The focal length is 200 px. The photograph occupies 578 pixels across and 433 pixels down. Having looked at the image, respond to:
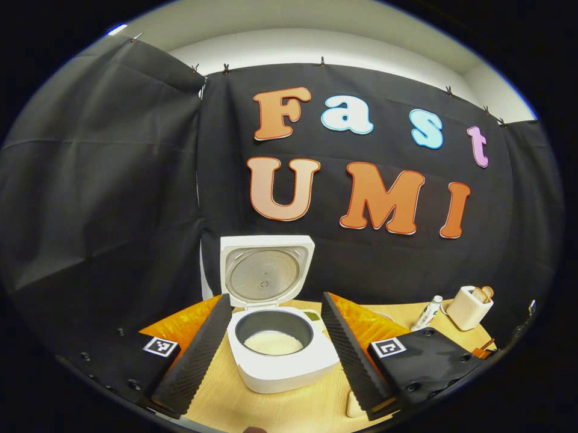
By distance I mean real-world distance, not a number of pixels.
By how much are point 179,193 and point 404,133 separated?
103.1cm

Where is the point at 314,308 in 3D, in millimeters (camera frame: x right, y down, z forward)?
(111, 431, 709)

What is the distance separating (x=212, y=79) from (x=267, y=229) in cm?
103.8

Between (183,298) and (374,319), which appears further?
(183,298)

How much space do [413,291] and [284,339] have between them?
64.9 cm

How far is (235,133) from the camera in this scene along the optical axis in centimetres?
81.9

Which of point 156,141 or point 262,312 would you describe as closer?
point 262,312

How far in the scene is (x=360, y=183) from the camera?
71.8 cm

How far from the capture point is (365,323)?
0.094 meters

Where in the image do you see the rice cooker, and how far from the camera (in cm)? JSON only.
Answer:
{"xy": [279, 349], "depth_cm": 42.3}

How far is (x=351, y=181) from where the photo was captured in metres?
0.727

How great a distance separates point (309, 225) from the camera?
785 mm

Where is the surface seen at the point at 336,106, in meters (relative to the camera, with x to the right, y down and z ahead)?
(0.221, -0.555, 0.705)

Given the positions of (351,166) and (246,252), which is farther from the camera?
(351,166)

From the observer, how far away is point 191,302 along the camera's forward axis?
2.663 feet

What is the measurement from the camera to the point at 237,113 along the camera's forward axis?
78.9 cm

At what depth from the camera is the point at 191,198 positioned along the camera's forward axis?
82.6 centimetres

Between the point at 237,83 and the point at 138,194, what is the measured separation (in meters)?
0.812
